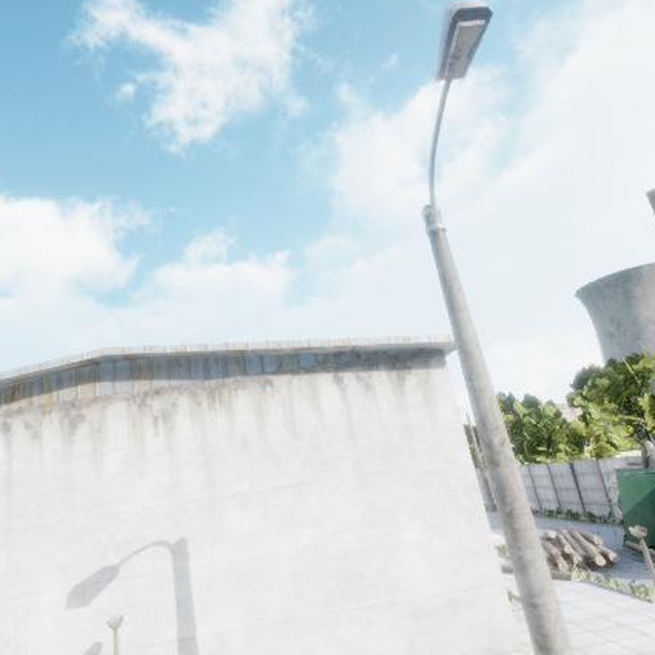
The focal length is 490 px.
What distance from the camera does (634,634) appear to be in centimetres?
1467

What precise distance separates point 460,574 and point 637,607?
9346mm

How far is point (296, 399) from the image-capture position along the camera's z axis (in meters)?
12.0

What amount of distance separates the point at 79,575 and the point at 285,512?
4673mm

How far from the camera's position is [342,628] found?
10.6 meters

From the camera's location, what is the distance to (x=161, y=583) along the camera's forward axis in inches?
410

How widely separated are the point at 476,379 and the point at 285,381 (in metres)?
6.12

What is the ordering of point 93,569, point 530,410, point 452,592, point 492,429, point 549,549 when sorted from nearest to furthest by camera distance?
point 492,429, point 93,569, point 452,592, point 549,549, point 530,410

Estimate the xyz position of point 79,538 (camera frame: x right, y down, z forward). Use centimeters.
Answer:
(-554, 472, 1045)

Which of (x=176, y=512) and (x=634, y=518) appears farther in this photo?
(x=634, y=518)

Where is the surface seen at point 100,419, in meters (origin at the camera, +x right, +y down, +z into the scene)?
(-5.44, 2.24, 11.26)

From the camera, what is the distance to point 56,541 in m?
10.4

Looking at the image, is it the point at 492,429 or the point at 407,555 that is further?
the point at 407,555

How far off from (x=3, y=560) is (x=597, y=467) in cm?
3497

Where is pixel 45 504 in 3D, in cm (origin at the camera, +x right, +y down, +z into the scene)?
(-640, 404, 1056)

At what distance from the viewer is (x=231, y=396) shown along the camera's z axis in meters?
11.8

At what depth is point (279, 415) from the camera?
11839 millimetres

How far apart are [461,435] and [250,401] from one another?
514 centimetres

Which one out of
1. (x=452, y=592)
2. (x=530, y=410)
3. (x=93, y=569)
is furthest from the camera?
(x=530, y=410)

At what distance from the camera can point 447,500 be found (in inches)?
463

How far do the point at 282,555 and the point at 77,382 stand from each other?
6297 millimetres

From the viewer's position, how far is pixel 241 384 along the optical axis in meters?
11.9

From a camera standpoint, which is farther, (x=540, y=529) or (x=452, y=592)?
(x=540, y=529)
